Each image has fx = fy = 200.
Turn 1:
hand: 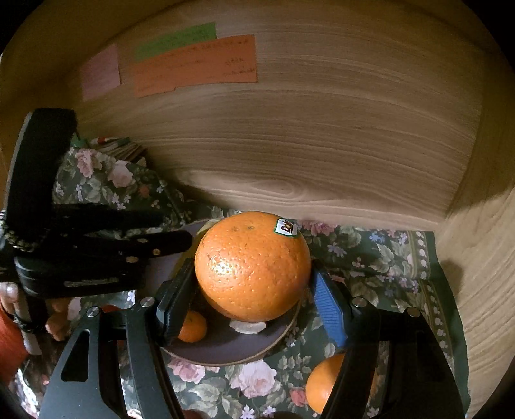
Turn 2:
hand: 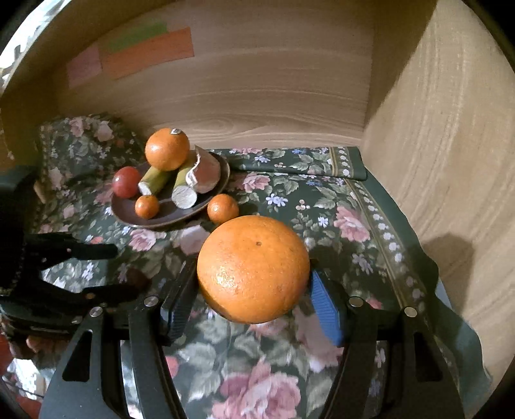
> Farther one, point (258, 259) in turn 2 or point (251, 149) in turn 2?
point (251, 149) in turn 2
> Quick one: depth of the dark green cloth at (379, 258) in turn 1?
8.9 inches
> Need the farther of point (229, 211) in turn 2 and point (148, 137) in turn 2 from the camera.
point (148, 137) in turn 2
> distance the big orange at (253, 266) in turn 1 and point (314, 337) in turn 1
5.8 inches
